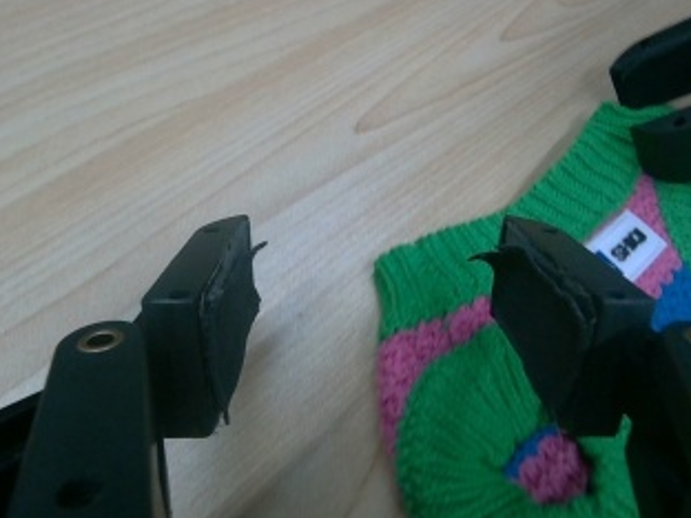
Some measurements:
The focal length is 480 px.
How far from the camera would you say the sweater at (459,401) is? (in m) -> 0.105 metres
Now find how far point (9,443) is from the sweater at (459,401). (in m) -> 0.082 metres
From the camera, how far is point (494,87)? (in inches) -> 6.6 inches
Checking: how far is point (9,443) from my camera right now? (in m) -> 0.061 metres
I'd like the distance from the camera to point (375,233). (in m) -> 0.134 metres
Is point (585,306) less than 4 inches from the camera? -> yes
